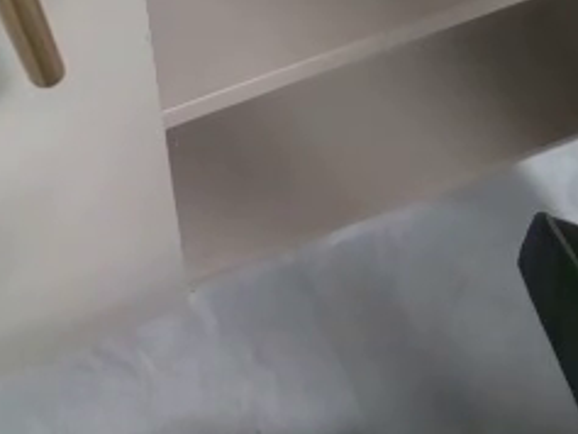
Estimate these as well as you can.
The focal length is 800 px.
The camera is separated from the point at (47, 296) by 20.6 in.
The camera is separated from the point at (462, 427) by 30.3 in.
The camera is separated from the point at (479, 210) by 33.3 in.
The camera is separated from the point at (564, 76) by 29.7 in.
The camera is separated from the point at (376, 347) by 31.0 in.
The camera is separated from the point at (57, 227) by 16.7 in.
